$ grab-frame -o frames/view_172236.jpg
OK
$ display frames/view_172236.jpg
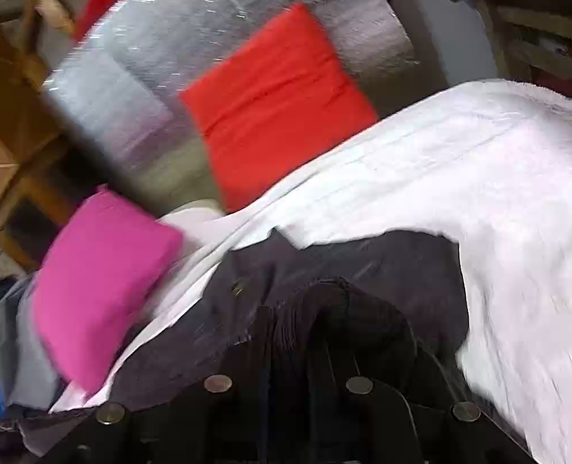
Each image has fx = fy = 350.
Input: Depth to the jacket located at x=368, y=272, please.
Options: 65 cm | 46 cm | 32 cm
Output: 32 cm
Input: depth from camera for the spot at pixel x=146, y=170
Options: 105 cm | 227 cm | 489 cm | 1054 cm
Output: 105 cm
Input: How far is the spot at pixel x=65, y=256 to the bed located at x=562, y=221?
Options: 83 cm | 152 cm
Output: 83 cm
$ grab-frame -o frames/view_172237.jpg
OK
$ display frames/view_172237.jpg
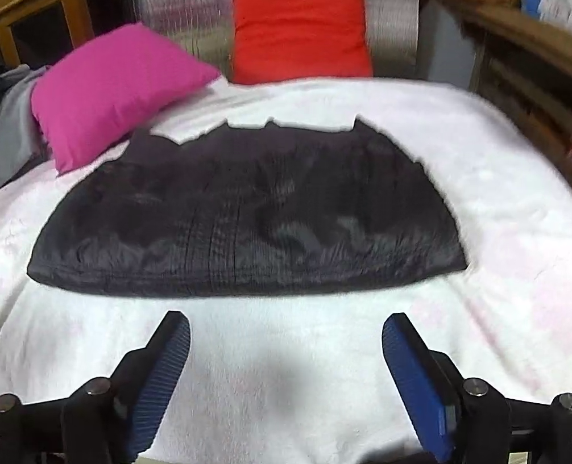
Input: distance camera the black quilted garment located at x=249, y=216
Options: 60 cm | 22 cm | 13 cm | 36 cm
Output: 36 cm
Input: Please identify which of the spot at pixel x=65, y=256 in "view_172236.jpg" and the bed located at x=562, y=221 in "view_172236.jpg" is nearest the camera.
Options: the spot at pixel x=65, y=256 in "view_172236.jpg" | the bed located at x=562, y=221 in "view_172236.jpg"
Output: the bed located at x=562, y=221 in "view_172236.jpg"
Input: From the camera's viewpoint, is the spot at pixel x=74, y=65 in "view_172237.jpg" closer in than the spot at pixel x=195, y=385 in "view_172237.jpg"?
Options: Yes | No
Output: No
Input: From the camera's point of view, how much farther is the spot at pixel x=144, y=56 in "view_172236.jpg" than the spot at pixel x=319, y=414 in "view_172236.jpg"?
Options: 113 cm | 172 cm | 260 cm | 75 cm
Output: 75 cm
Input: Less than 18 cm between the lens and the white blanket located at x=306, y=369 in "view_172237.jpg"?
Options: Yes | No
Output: No
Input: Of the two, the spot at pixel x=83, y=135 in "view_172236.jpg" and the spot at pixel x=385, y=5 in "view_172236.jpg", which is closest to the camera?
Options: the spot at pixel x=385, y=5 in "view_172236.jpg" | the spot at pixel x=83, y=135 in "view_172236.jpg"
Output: the spot at pixel x=385, y=5 in "view_172236.jpg"
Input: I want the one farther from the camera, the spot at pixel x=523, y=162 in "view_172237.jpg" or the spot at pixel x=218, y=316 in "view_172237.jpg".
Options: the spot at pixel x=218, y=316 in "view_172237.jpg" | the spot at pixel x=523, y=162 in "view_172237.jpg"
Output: the spot at pixel x=523, y=162 in "view_172237.jpg"
